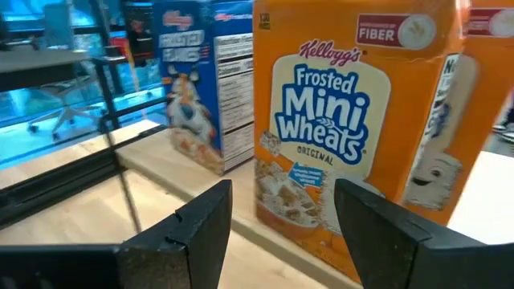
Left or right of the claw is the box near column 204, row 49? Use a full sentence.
Relative to the gripper, the box near column 204, row 49 is on the left.
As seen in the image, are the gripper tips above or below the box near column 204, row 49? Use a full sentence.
The gripper tips appear below the box near column 204, row 49 in the image.
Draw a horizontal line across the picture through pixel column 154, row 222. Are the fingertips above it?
Yes.
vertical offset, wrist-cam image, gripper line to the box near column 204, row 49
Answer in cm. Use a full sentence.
In the end effector frame, the vertical misalignment between the approach axis and the box near column 204, row 49 is 5.4 centimeters up.
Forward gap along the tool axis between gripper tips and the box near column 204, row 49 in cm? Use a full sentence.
The forward offset of the box near column 204, row 49 from the gripper's fingertips along the approach axis is 7.7 centimeters.
